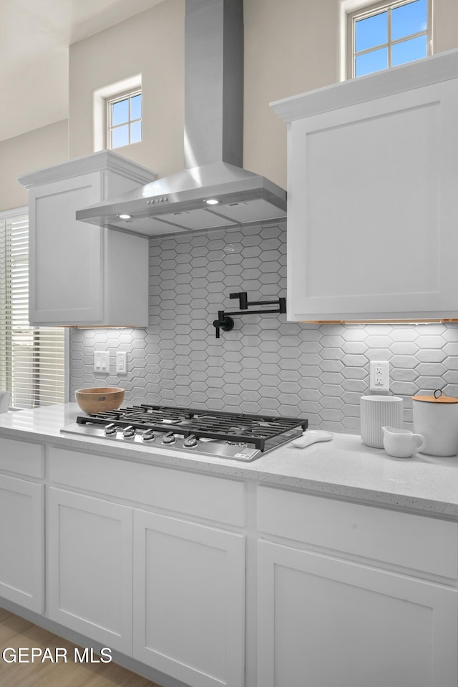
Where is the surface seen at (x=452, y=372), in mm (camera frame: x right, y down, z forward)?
(880, 114, 1832)

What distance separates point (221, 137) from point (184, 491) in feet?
5.30

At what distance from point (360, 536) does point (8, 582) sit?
5.65ft

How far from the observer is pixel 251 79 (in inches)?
91.5

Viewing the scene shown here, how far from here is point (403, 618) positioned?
1271 mm

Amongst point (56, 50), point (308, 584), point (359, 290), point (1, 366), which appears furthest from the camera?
point (1, 366)

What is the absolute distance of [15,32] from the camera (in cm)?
271

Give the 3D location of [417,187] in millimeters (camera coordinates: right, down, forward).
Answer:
(647, -536, 1597)

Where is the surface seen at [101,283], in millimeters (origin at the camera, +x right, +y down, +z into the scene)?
(-653, -307, 2393)

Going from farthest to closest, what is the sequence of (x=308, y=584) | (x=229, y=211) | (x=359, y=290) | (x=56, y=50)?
(x=56, y=50) > (x=229, y=211) > (x=359, y=290) > (x=308, y=584)

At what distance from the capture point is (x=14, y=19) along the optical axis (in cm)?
261

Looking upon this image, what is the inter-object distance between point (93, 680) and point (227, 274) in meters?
1.85

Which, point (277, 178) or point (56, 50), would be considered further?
point (56, 50)

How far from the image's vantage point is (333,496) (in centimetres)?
138

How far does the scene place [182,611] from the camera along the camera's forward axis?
64.7 inches

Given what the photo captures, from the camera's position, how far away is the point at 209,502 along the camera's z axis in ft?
5.20

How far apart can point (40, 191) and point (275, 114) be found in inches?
53.2

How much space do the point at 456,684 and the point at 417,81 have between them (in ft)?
5.97

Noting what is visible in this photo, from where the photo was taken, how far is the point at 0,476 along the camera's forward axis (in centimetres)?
220

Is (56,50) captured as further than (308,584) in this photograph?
Yes

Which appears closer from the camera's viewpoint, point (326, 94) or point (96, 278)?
point (326, 94)

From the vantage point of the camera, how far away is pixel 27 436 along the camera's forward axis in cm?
206

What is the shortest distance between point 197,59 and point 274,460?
6.50 ft
